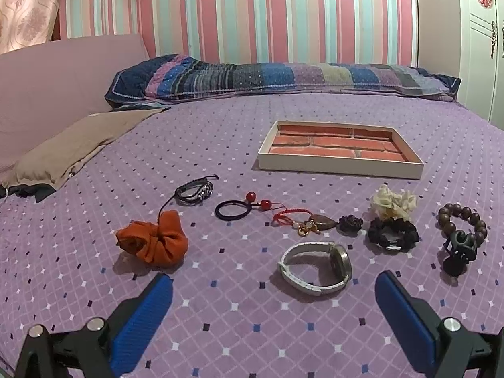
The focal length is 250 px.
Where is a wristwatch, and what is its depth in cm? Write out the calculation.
Position in the image: (339, 259)
Endpoints: (279, 268), (351, 268)
Size in pixels = 351 - 279 = 72 px
Real size ≈ 7.6 cm
Distance = focal length · real size / size in pixels = 250 · 7.6 / 72 = 26.4 cm
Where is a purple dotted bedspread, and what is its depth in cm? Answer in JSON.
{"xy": [250, 366], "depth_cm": 18.8}
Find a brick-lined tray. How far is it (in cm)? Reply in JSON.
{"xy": [292, 146], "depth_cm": 58.5}
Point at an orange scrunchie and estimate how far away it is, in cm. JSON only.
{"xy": [161, 245], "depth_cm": 26.6}
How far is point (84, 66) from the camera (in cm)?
92.7
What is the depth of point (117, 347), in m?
0.057
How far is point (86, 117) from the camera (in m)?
0.902
